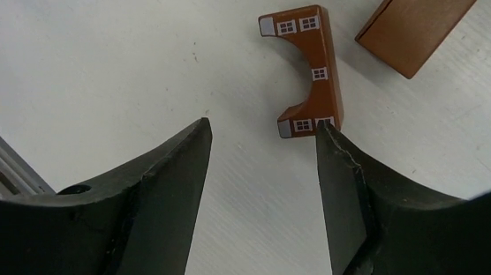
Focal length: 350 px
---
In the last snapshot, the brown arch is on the right.
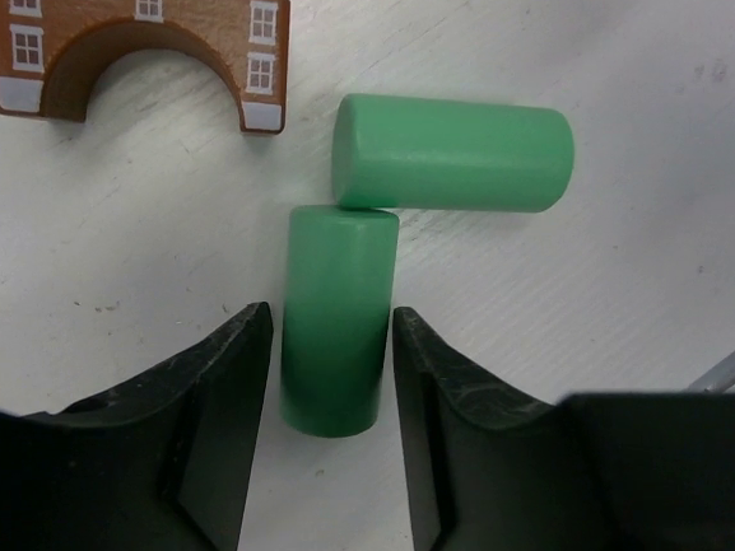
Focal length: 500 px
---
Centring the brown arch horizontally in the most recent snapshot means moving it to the right.
